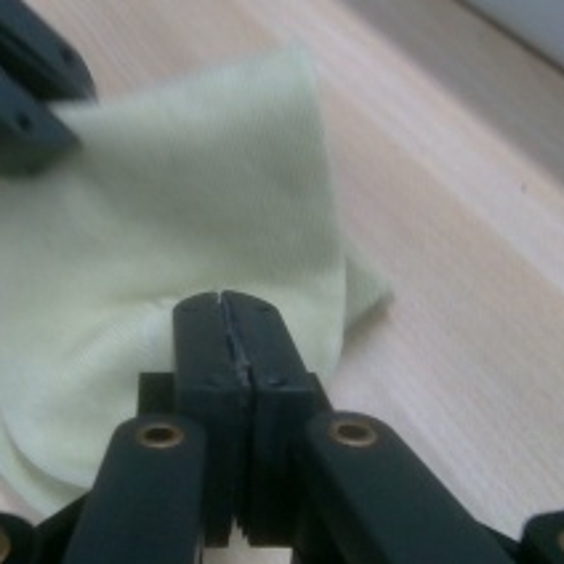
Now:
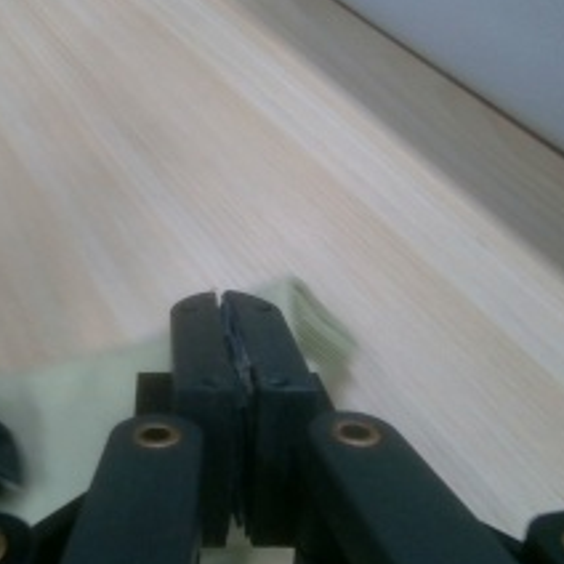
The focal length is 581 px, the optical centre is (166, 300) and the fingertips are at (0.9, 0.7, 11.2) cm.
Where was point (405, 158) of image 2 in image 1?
[444, 102]
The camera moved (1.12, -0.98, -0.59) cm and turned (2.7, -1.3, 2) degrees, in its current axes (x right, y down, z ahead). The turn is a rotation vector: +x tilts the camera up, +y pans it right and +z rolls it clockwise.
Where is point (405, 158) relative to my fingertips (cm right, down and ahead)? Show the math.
Match in image 1: (444, 102)
Lens distortion: small
Without the rotation = (444, 102) rotated by (-2.7, 1.3, -2) degrees = (449, 120)
Parallax in x = 449 − 405 = 44 px
Pixels from centre = 449 − 166 = 283 px
Depth = (focal length × move right − pixels from centre × move ahead) ÷ parallax = (581 × 1.12 − 283 × (-0.59)) ÷ 44 = (650.72 − (-166.97)) ÷ 44 = 817.69 ÷ 44 = 18.6 cm
Right of the camera = (x − centre x) × depth ÷ focal length = (405 − 166) × 18.6 ÷ 581 = 7.7 cm
Down from the camera = (y − centre y) × depth ÷ focal length = (158 − 300) × 18.6 ÷ 581 = -4.5 cm
Offset = (right, down, depth) − fingertips = (7.7, -4.5, 18.6) − (0.9, 0.7, 11.2) = (6.8, -5.2, 7.4) cm
Between the fingers? no
